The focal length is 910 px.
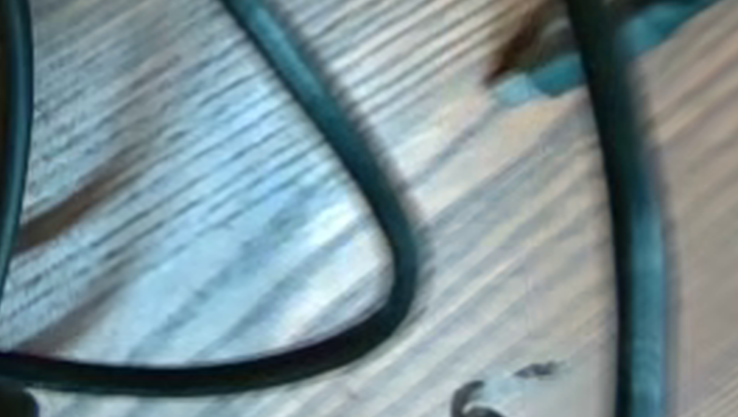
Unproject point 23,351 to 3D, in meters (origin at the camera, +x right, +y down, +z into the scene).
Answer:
(-0.056, 0.023, 0.144)

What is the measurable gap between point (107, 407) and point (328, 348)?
0.042m

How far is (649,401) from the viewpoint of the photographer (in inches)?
8.96

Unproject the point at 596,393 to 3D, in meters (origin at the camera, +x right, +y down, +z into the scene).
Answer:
(0.051, 0.041, 0.217)

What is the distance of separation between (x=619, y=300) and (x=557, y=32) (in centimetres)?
7.0

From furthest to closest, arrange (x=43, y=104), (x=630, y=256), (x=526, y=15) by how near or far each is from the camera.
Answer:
(x=630, y=256) → (x=526, y=15) → (x=43, y=104)

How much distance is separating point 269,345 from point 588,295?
71mm

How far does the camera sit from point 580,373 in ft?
0.692

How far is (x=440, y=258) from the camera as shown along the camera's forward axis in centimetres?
17.4

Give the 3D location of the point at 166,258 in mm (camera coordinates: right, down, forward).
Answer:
(-33, 8, 147)

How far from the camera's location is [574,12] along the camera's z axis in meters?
0.159

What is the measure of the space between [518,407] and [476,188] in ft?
0.201

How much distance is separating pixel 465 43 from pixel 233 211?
0.047 metres

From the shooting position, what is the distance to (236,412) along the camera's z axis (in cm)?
17.1

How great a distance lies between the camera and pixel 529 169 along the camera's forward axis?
0.173 metres

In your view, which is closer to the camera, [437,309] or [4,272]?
[4,272]

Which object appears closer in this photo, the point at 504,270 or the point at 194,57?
the point at 194,57

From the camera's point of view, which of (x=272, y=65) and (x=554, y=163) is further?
(x=554, y=163)

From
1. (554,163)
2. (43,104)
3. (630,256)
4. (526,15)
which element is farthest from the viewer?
(630,256)

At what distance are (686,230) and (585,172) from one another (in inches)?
1.41

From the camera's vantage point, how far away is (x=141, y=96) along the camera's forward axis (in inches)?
5.14

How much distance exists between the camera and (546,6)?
0.510 ft

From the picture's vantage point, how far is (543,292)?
19.2cm
